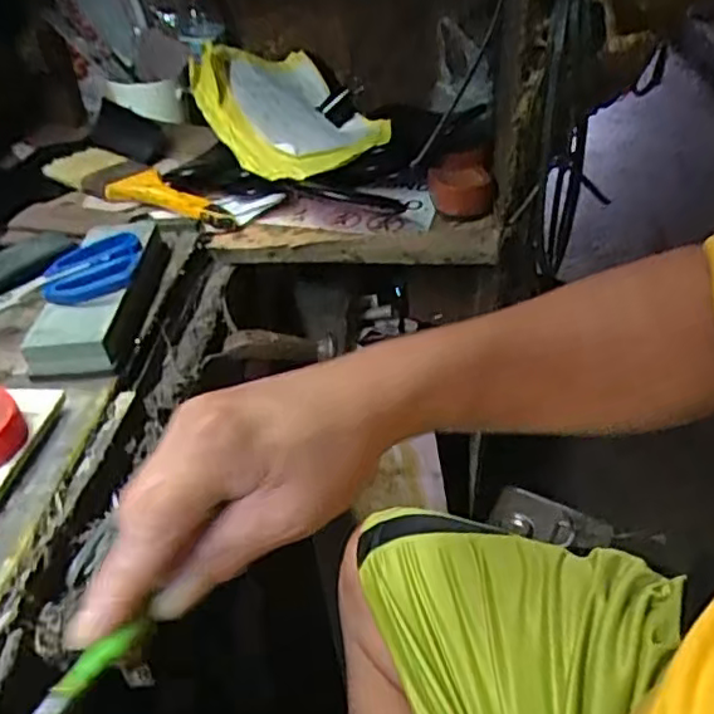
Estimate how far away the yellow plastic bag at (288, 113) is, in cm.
79.2
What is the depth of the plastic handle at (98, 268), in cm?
56.2
